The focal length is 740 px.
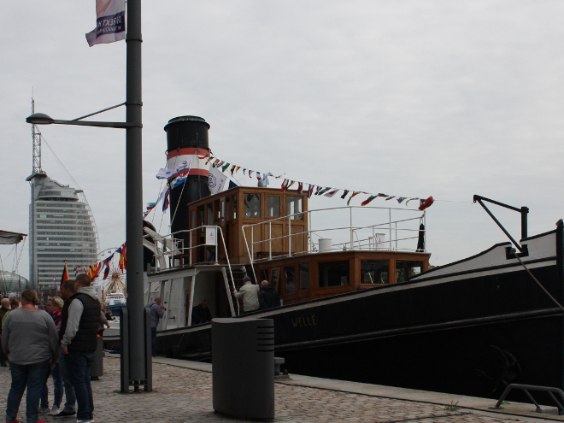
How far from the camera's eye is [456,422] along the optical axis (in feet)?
24.6

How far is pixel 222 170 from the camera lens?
2132 cm

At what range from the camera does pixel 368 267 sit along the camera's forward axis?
589 inches

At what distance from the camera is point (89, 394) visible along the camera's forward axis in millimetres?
7605

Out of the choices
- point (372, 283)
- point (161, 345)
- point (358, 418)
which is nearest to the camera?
point (358, 418)

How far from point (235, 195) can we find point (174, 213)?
17.3 feet

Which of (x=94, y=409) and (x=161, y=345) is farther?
(x=161, y=345)

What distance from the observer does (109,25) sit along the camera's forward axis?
10599 millimetres

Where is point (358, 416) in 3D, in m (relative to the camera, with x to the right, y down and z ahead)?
(0.82, 2.19, 7.94)

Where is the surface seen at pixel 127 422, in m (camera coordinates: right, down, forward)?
(-1.61, 2.20, 7.69)

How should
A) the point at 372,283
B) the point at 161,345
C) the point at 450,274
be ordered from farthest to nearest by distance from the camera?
the point at 161,345 → the point at 372,283 → the point at 450,274

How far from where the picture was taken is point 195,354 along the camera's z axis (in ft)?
54.8

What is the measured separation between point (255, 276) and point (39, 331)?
890 centimetres

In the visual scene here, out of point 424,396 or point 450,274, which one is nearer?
point 424,396

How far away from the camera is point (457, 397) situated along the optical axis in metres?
9.35

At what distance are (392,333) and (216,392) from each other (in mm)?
5059

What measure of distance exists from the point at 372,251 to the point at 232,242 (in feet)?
13.0

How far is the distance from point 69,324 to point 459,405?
175 inches

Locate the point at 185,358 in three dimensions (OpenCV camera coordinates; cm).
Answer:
(-224, 339, 1707)

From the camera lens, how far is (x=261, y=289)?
14975 mm

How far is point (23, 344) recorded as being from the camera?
24.8 ft

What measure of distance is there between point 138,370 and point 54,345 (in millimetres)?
2734

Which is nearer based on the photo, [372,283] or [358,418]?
[358,418]
